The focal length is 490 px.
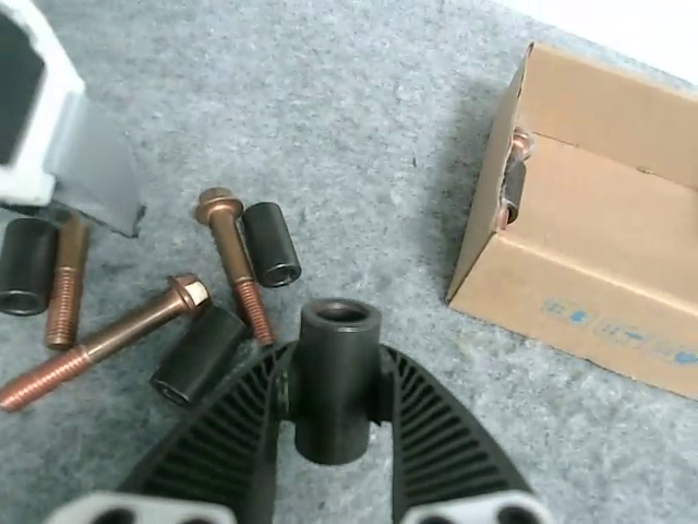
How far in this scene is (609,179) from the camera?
298 mm

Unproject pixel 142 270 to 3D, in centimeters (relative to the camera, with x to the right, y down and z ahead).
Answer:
(-9.1, 0.3, 20.4)

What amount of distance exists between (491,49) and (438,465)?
0.343m

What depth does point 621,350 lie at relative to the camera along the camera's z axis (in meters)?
0.207

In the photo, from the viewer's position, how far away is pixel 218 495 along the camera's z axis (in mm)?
79

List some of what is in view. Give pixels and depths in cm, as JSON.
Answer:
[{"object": "upright black cylindrical metal sleeve", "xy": [340, 329], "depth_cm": 11.3}]

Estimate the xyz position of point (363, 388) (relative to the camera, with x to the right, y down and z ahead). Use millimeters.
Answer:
(0, 31, 120)

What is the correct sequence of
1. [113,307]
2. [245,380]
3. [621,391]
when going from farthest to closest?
[621,391] > [113,307] > [245,380]

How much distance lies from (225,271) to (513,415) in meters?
0.132

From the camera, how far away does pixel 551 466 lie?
0.190 m

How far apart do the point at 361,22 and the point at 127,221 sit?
0.246 m

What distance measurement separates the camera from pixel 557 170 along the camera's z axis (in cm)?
29.3

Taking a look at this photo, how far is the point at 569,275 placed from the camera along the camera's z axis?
0.182 meters

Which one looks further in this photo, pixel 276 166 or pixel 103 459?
pixel 276 166

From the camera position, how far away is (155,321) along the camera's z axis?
186 millimetres

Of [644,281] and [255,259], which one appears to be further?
[644,281]

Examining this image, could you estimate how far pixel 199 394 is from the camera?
0.565ft

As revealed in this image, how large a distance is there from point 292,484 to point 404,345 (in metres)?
0.070
